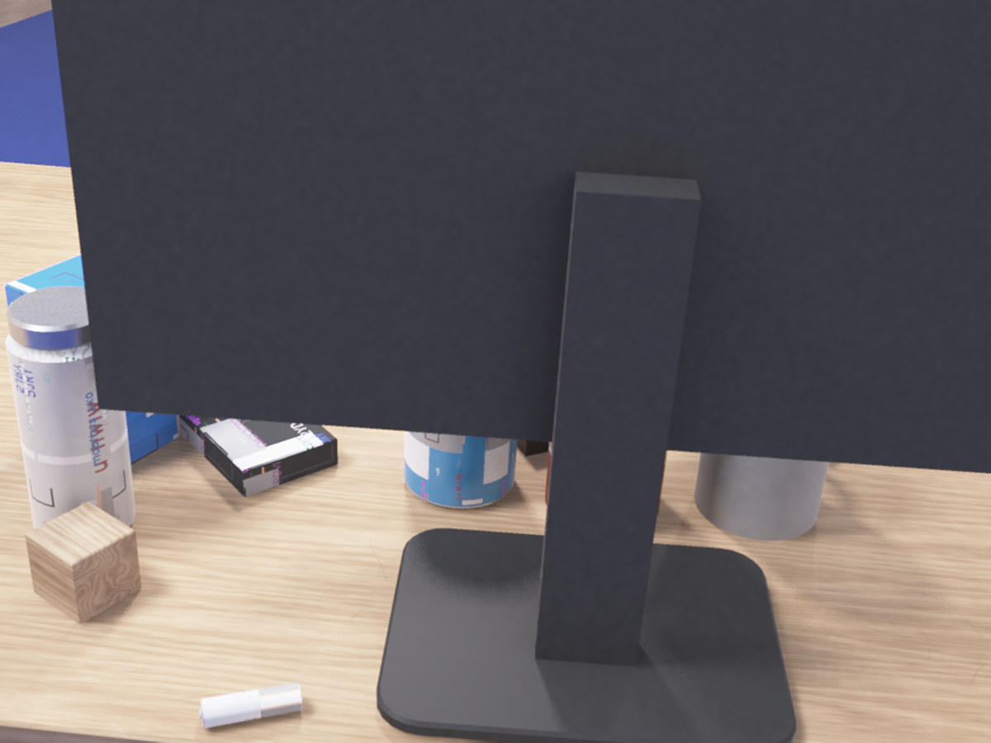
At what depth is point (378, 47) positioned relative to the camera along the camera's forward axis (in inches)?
22.07

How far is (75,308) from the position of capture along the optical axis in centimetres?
71.6

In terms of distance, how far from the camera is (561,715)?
65.6cm

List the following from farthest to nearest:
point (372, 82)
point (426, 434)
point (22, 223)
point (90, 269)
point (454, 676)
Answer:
point (22, 223)
point (426, 434)
point (454, 676)
point (90, 269)
point (372, 82)

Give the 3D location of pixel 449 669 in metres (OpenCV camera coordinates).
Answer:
(-0.024, 0.160, 0.681)

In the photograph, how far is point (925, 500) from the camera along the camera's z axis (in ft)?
2.835

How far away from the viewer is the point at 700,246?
598 millimetres

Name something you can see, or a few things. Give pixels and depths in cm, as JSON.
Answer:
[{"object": "jar", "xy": [64, 410], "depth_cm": 71.7}, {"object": "cube", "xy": [83, 561], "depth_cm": 69.6}]

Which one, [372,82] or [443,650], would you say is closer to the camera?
[372,82]

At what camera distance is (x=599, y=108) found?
0.569 m

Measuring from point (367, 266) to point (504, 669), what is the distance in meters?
0.232

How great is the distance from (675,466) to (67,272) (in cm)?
42.6

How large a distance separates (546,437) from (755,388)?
0.355 feet

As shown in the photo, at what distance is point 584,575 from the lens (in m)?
0.662

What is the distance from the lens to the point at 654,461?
0.626 m

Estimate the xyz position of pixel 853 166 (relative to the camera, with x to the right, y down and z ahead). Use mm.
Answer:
(162, -93, 576)

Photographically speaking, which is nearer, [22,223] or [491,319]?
[491,319]

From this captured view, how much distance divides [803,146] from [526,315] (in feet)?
0.497
